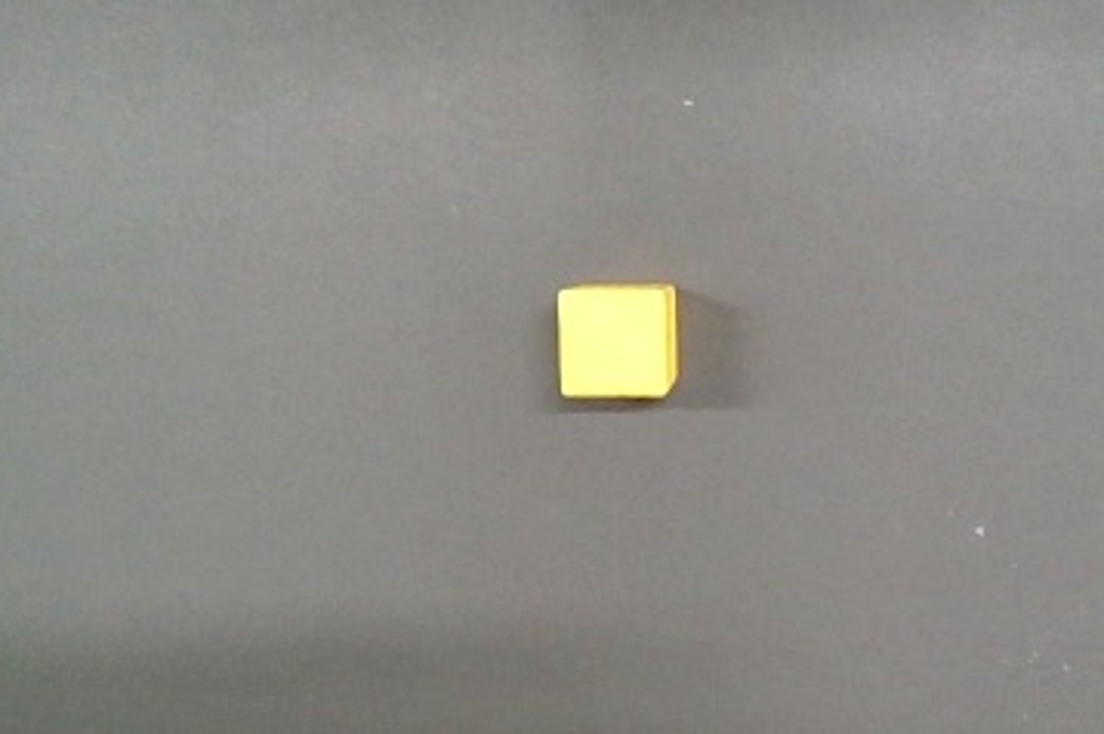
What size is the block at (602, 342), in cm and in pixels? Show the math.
True size ≈ 5.4 cm
Endpoints: (559, 342), (676, 342)
Size in the image = 676 − 559 = 117 px
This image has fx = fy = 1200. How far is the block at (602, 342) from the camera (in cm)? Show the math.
Distance from the camera = focal length × true size / size in the image = 1200 × 5.4 / 117 = 55.4 cm
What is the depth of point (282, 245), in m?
0.611
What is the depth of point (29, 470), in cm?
64.7
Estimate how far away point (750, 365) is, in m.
0.603
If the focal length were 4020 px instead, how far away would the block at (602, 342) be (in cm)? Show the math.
Distance from the camera = focal length × true size / size in the image = 4020 × 5.4 / 117 = 185.5 cm
